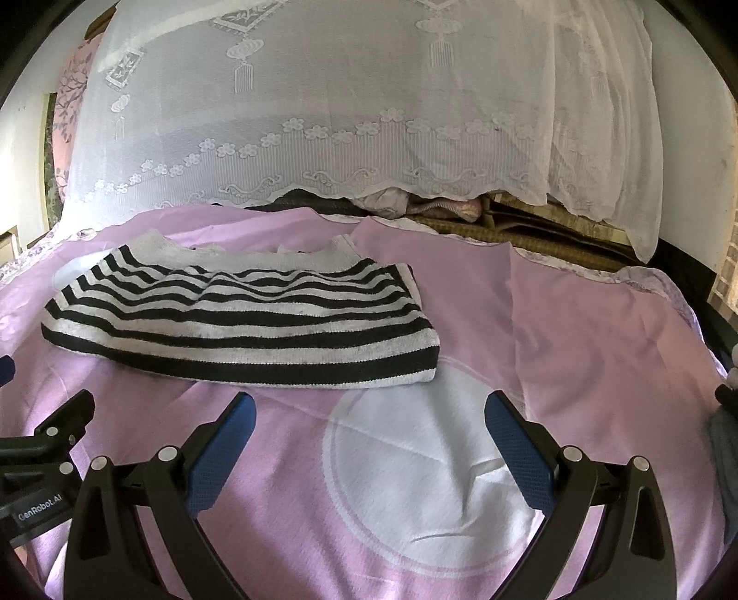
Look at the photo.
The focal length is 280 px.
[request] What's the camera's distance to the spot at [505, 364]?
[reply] about 9.4 inches
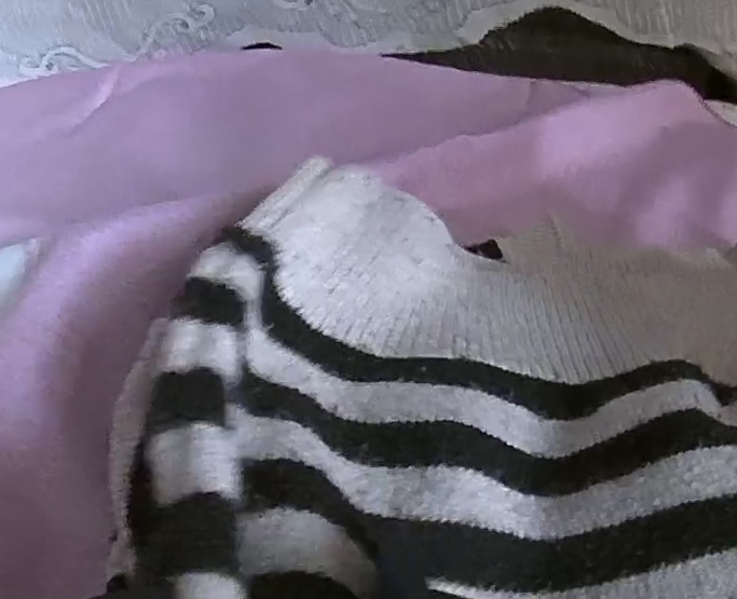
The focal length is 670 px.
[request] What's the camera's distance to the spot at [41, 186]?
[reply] about 12.0 inches
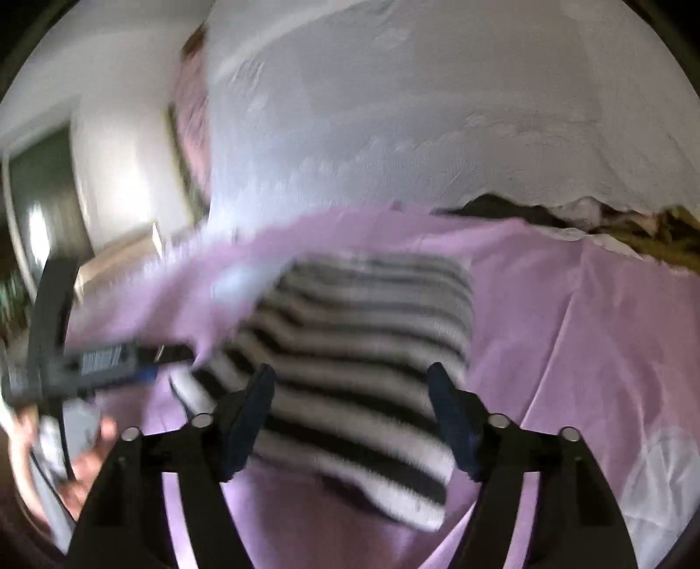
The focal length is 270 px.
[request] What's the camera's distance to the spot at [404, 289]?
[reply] about 9.7 inches
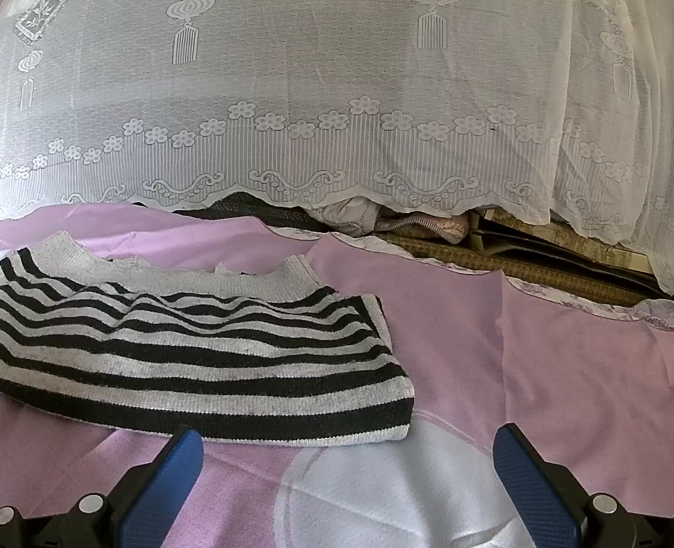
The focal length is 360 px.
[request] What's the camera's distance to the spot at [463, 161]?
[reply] about 21.5 inches
